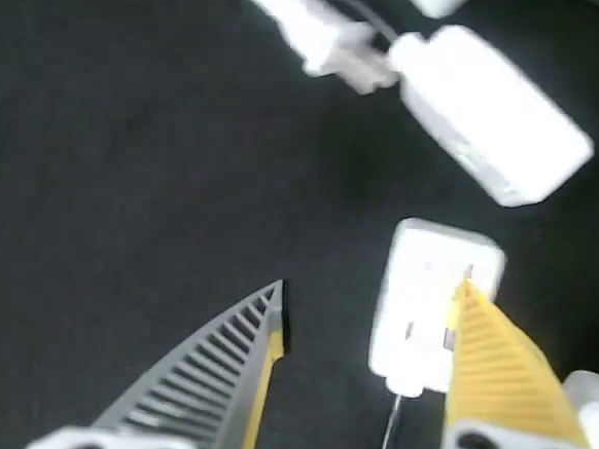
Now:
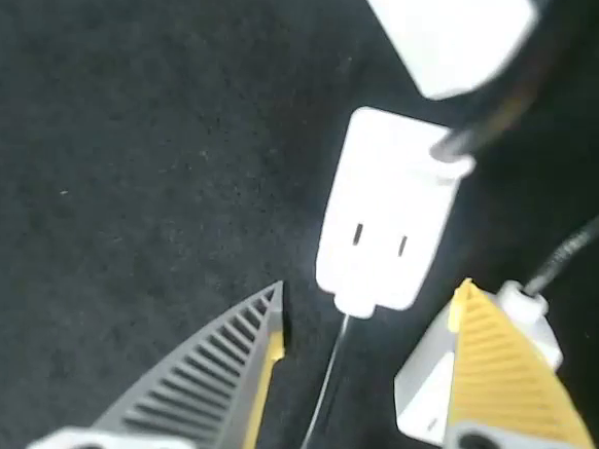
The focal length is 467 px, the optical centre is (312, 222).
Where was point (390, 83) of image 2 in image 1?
[467, 197]
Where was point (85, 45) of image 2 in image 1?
[222, 204]
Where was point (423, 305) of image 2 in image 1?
hidden
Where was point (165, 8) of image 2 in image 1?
[279, 169]
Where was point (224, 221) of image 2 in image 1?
[339, 330]
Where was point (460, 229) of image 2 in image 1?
[559, 317]
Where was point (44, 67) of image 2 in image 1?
[193, 224]
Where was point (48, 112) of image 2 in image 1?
[196, 257]
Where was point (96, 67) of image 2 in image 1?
[230, 219]
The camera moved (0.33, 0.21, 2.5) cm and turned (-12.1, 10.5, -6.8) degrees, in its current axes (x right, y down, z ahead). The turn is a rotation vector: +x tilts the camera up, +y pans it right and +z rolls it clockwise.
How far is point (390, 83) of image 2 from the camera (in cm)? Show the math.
In image 1: (467, 197)
Lens distortion: small
Without the rotation = (467, 197) rotated by (12.1, -10.5, 6.8) degrees = (387, 112)
Parallax in y = 112 − 83 = 29 px
Pixels from centre = 112 − 222 = -110 px
Depth = (focal length × move down − pixels from centre × move ahead) ÷ parallax = (467 × 0.21 − (-110) × 2.5) ÷ 29 = (98.07 − (-275)) ÷ 29 = 373.07 ÷ 29 = 12.9 cm
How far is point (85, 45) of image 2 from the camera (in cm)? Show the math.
In image 1: (222, 204)
Lens distortion: small
Without the rotation = (222, 204) rotated by (12.1, -10.5, 6.8) degrees = (133, 82)
Parallax in x = 133 − 85 = 48 px
Pixels from centre = 133 − 312 = -179 px
Depth = (focal length × move right − pixels from centre × move ahead) ÷ parallax = (467 × 0.33 − (-179) × 2.5) ÷ 48 = (154.11 − (-447.5)) ÷ 48 = 601.61 ÷ 48 = 12.5 cm
